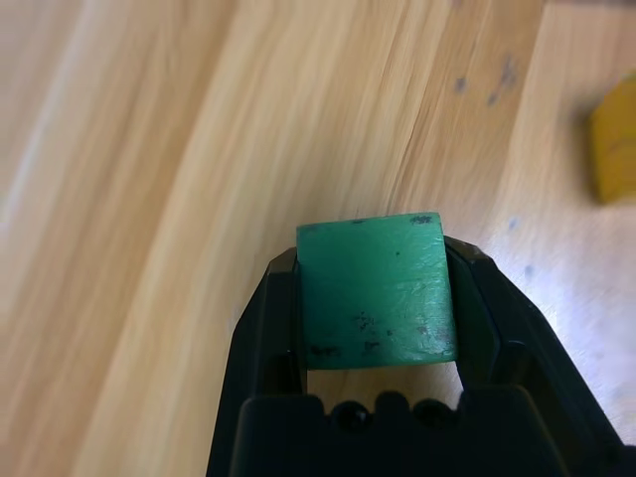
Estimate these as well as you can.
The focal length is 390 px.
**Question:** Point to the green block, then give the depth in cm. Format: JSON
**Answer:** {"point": [377, 294], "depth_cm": 11}

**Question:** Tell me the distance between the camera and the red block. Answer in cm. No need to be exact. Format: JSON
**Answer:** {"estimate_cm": null}

